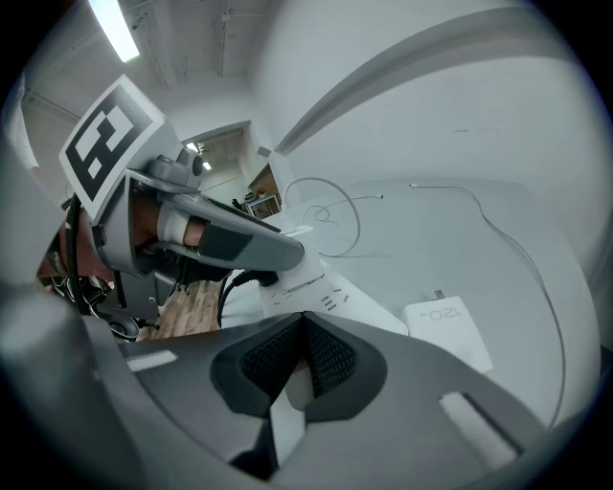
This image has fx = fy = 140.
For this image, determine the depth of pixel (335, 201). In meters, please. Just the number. 0.630
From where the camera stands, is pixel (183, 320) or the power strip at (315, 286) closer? power strip at (315, 286)
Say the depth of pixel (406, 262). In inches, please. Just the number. 6.8
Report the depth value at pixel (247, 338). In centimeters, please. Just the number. 6.8
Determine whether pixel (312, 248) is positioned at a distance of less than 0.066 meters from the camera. No.
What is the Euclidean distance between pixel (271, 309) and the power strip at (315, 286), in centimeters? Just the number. 5.2
